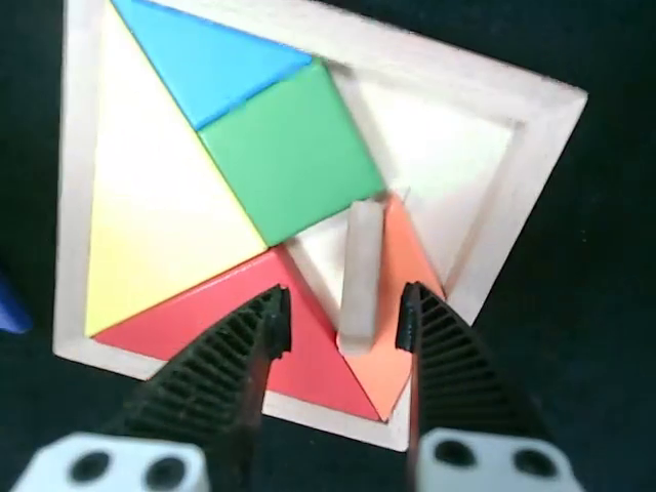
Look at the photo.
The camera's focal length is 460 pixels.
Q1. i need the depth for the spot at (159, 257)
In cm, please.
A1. Approximately 13.9cm

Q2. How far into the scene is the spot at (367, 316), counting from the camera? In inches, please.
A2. Approximately 5.4in

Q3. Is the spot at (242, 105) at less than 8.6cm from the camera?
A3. No

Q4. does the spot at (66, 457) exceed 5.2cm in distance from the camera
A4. Yes

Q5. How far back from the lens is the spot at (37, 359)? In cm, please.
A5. Approximately 16.1cm

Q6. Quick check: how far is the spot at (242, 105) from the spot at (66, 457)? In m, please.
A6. Approximately 0.084m

